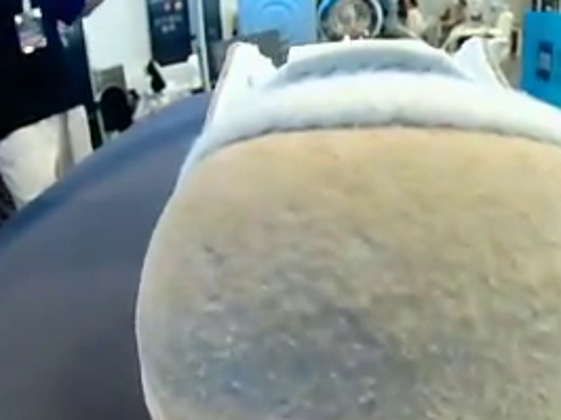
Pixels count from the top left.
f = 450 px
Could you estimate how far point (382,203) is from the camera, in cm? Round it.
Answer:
5 centimeters
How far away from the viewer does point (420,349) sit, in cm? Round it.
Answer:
4 centimeters
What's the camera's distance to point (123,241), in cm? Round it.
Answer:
31 centimeters
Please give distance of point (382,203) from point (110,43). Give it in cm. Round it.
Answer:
458 centimeters
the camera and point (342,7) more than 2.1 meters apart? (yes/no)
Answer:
Yes
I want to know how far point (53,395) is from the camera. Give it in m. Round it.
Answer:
0.18 meters
